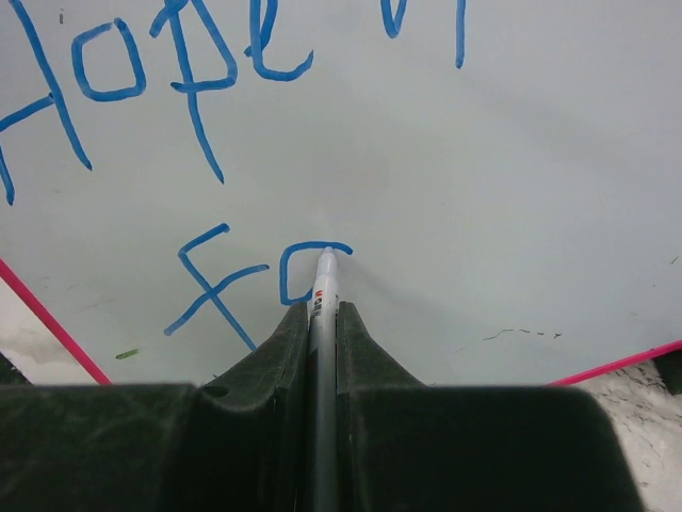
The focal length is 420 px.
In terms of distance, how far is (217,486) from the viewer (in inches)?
1.31

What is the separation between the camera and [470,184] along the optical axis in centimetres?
17.9

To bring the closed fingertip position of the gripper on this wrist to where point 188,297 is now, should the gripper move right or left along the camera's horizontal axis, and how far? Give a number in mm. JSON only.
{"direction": "left", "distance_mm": 66}

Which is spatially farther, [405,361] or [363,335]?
[405,361]

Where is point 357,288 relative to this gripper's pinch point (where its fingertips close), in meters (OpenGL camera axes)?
(0.013, 0.005, -0.050)

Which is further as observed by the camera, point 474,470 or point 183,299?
point 183,299

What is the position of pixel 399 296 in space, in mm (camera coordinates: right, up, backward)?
(27, -18, -202)

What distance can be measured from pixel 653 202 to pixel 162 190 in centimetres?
21.8

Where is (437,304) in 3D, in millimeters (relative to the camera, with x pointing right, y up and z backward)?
(46, -23, -206)

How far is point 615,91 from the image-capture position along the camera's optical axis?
0.544 feet

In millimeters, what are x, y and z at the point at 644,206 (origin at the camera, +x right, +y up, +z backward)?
(139, 24, -191)

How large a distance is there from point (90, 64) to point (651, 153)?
0.747 feet

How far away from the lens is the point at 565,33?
15.4 cm

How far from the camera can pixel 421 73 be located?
157 millimetres

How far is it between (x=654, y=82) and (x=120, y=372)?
0.898ft

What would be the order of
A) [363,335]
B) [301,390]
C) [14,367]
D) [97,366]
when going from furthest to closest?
[14,367]
[97,366]
[363,335]
[301,390]

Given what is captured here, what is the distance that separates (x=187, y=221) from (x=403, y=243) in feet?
0.311

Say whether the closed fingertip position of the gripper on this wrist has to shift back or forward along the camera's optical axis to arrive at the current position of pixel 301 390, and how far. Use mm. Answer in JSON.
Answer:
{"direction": "back", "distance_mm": 75}

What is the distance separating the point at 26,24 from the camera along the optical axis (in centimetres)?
14.0

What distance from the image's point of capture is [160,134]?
0.160 meters

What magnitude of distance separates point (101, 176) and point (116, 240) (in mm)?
28

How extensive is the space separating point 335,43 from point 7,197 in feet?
0.468

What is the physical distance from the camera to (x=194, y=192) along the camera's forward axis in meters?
0.172

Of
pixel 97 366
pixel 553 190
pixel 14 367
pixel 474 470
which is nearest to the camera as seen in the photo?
pixel 474 470

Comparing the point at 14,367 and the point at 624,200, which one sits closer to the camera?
the point at 624,200

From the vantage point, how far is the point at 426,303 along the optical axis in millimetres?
206

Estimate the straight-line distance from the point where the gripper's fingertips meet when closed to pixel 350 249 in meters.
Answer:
0.047
